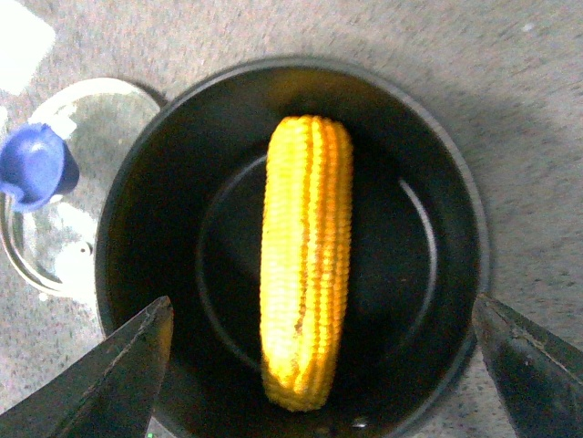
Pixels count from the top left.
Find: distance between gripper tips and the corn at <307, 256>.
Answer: 8.1cm
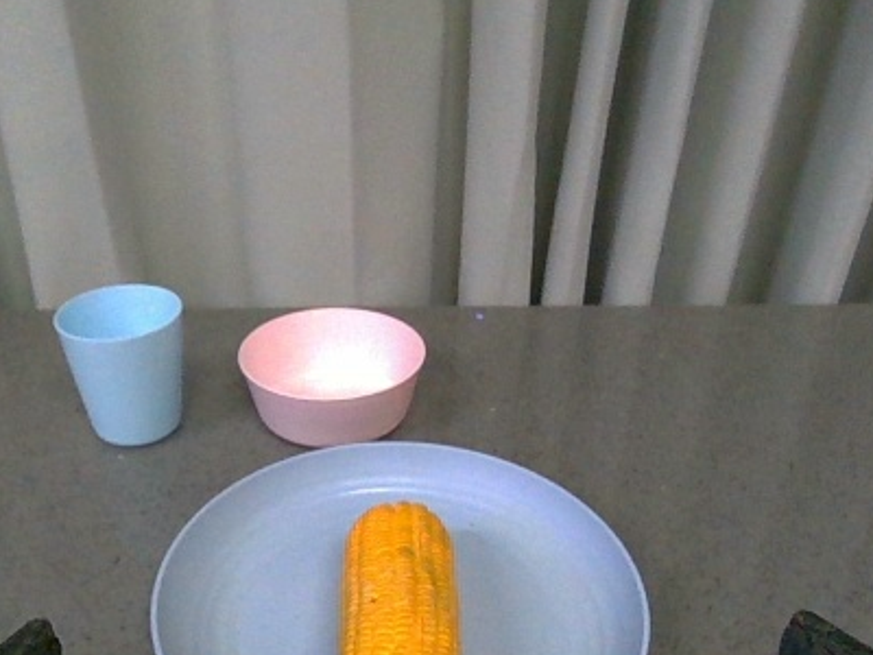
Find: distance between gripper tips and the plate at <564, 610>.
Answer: 33.3cm
